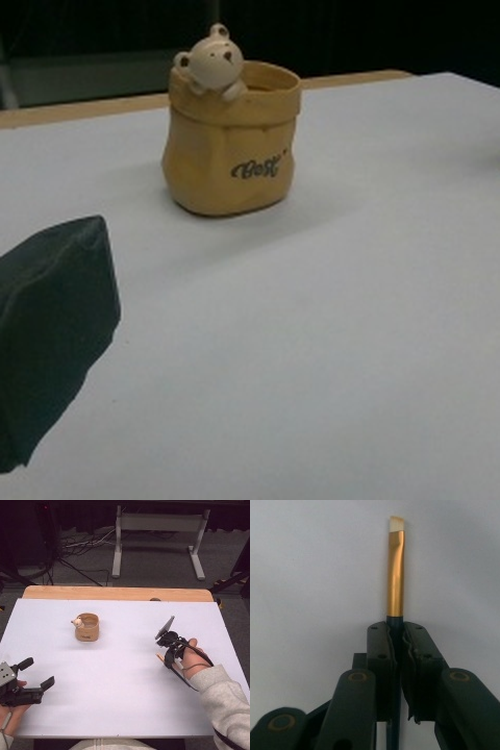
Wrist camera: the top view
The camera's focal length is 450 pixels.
(1) If I'm looking through this camera, how far away is the cup at column 230, row 146 (centimeters)?
Solution: 25.9 cm
(2) Straight-line distance, the cup at column 230, row 146 to point column 306, row 248 (centimeters)?
Solution: 7.3 cm
(3) Point column 251, row 234 is how far from point column 142, row 346 (centimeters)?
Solution: 10.3 cm
